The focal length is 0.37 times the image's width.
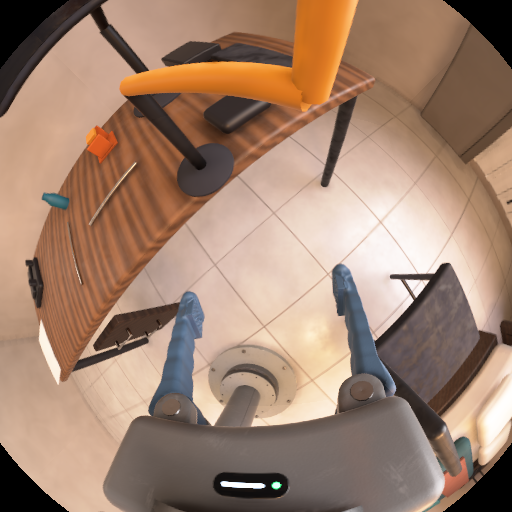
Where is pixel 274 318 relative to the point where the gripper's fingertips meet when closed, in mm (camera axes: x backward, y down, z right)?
(-828, 306, 93)

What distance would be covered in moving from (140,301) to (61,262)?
0.827 m

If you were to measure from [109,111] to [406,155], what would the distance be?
77.01 inches

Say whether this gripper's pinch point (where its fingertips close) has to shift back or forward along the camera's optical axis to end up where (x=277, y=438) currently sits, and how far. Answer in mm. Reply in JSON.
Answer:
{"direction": "back", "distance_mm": 138}

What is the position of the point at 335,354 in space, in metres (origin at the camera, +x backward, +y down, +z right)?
(-0.914, 0.555, 0.448)

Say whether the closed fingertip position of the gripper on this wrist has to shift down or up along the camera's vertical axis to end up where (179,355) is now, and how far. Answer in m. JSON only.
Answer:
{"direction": "down", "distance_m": 0.024}

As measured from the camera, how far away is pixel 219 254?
1095 millimetres

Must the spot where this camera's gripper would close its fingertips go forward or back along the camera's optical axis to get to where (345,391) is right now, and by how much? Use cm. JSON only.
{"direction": "back", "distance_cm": 12.1}

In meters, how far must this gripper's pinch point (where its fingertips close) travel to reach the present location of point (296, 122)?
0.345

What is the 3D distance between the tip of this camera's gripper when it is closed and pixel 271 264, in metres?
0.863

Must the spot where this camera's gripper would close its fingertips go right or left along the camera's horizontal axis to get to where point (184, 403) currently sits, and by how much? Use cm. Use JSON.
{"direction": "left", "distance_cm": 3.8}

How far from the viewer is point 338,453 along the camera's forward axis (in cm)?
2.6

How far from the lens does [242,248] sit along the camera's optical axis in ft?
3.517

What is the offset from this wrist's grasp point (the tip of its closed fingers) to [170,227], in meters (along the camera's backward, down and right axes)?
(-0.170, -0.090, -0.174)

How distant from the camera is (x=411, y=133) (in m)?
0.913

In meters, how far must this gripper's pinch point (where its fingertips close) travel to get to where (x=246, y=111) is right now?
0.338

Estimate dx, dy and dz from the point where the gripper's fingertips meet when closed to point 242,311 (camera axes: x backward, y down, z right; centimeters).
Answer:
(-86.5, 27.6, -8.4)

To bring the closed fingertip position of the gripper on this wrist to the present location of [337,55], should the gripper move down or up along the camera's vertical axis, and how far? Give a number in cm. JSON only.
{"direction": "up", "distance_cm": 11.7}

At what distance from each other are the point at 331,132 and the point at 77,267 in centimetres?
150.0

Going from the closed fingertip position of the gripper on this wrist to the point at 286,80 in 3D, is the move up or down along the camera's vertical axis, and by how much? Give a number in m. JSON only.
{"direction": "up", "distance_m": 0.124}
